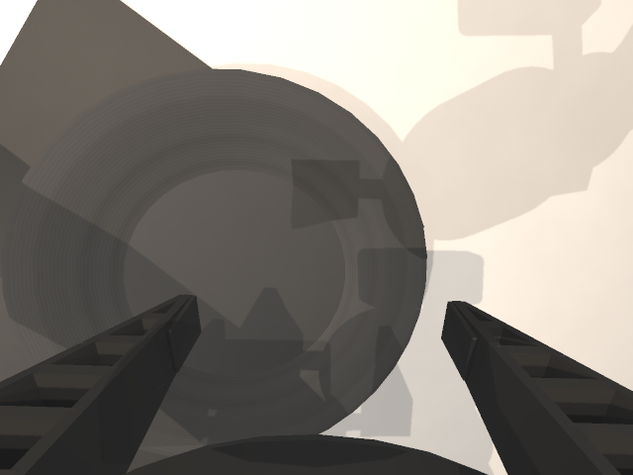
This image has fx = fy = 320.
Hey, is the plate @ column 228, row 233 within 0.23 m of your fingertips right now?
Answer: Yes.
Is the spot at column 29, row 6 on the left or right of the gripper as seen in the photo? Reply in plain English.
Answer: For alignment with the spot at column 29, row 6, the direction of travel is left.
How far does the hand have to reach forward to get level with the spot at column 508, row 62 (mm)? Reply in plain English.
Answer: The forward offset of the spot at column 508, row 62 from the gripper's fingertips along the tool axis is 139 mm.
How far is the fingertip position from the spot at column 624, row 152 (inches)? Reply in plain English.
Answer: The distance from the fingertips to the spot at column 624, row 152 is 11.2 in.
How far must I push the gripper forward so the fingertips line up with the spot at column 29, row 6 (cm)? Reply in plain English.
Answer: The approach-axis offset between the TCP and the spot at column 29, row 6 is 8.1 cm.
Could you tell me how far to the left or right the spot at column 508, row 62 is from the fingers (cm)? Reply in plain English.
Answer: To line the gripper up with the spot at column 508, row 62, it needs to move 12.5 cm to the right.
